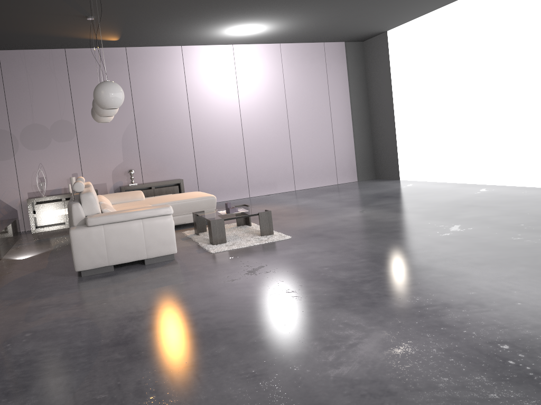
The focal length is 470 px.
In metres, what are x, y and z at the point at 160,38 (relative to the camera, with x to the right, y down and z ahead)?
(-1.87, -2.40, 7.94)

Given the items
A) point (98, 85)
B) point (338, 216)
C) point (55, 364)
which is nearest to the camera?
point (55, 364)

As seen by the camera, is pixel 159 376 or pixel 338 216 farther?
pixel 338 216

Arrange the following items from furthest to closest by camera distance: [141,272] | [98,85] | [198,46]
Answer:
[198,46], [98,85], [141,272]

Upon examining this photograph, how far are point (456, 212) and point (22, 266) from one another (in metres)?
4.89

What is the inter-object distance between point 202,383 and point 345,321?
896 mm

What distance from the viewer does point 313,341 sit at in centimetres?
239

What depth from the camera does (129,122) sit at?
27.5 ft

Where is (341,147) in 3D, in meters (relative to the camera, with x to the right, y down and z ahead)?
(1.51, -0.69, 10.00)

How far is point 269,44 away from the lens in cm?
933

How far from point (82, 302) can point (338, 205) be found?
428 centimetres

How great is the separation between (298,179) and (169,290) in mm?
6311

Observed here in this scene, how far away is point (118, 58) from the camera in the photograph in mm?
8292

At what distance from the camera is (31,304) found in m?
3.57

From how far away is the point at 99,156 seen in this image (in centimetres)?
822

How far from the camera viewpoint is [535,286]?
283 cm

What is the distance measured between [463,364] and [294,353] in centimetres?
76

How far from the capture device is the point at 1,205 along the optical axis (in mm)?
7695

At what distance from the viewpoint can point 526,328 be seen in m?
2.28

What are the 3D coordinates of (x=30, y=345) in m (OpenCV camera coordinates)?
(-1.41, 0.98, 2.74)

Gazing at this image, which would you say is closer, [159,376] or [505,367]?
[505,367]

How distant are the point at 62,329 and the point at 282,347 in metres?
1.51

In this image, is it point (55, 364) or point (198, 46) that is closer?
point (55, 364)
